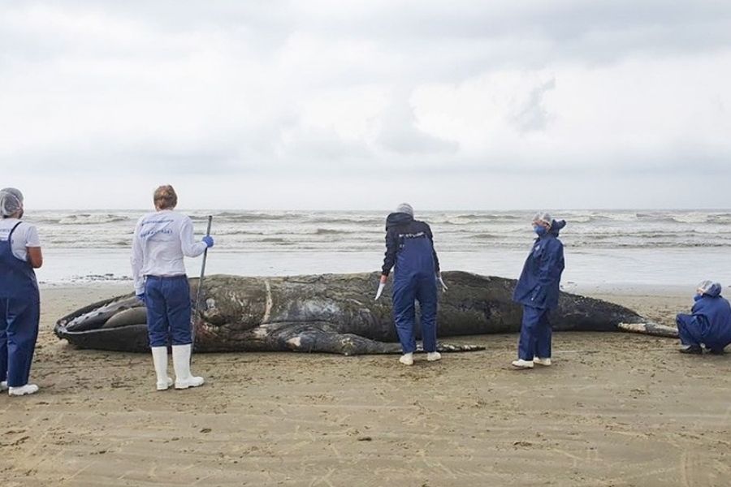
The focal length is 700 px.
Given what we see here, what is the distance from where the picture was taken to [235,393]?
6.88 meters

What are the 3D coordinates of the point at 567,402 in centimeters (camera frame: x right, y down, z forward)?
(187, 147, 644)

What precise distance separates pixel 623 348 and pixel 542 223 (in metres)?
2.46

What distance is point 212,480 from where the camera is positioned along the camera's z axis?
466cm

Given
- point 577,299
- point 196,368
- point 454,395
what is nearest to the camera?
point 454,395

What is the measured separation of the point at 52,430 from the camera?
5.76 m

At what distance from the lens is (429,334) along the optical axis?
832 cm

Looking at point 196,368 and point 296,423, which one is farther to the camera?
point 196,368

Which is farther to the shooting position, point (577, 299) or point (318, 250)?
point (318, 250)

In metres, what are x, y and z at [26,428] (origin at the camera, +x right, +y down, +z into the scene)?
(-2.83, 1.55, 5.81)

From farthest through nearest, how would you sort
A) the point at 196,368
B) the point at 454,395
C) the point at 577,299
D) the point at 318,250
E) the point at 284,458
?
the point at 318,250, the point at 577,299, the point at 196,368, the point at 454,395, the point at 284,458

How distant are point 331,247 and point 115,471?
2325 cm

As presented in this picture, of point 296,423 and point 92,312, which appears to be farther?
point 92,312

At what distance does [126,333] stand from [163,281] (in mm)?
2484

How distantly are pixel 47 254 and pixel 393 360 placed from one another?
67.7 ft

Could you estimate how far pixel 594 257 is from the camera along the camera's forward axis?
23391mm

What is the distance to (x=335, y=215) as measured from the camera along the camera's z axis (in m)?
57.5

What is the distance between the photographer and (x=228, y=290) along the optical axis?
9.59 meters

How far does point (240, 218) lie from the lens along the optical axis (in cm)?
4847

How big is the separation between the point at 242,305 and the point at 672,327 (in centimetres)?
634

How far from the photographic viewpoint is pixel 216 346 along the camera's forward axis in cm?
923

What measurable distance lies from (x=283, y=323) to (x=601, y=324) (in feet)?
15.9

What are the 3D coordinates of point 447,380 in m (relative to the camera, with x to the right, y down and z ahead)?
(0.86, 1.44, 7.30)
